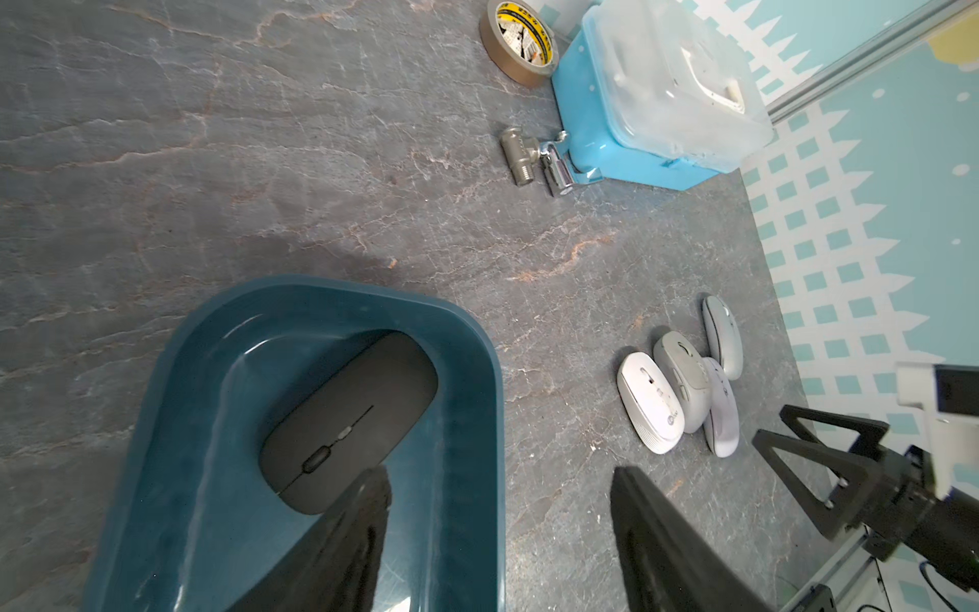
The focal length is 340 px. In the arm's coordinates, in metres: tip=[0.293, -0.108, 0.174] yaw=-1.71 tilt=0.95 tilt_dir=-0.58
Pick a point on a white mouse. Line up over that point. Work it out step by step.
White mouse: at (650, 402)
Going straight down, the gripper lands at: (369, 457)
Error right in the picture ≈ 0.262 m
Error up in the picture ≈ 0.041 m
Picture right, in the arm's axes = (cos(yaw), sin(yaw)) = (cos(-1.71), sin(-1.71)) = (-0.139, -0.990)
Picture up, in the arm's axes = (-sin(yaw), cos(yaw)) = (0.990, -0.139)
Move = error right × picture right + error up × picture up = 0.262 × (-0.139, -0.990) + 0.041 × (0.990, -0.139) = (0.004, -0.265) m
Target = tip + move = (0.293, -0.108) + (0.004, -0.265) = (0.297, -0.373) m
Length of the move = √(0.004² + (-0.265)²) = 0.265 m
Lined up before moving (within 0.02 m)? 0.265 ≥ 0.02, so no
